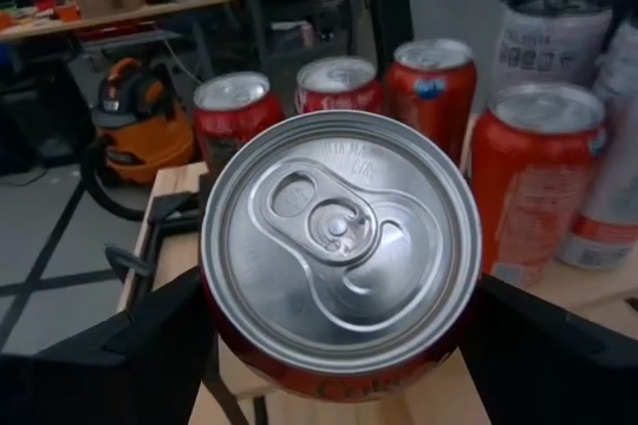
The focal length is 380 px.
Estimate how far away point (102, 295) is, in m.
1.61
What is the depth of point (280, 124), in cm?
8.7
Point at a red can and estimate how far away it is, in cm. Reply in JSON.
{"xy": [337, 83], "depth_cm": 25.5}
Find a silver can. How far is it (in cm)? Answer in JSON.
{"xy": [549, 40], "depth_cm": 21.2}
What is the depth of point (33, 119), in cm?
230.4
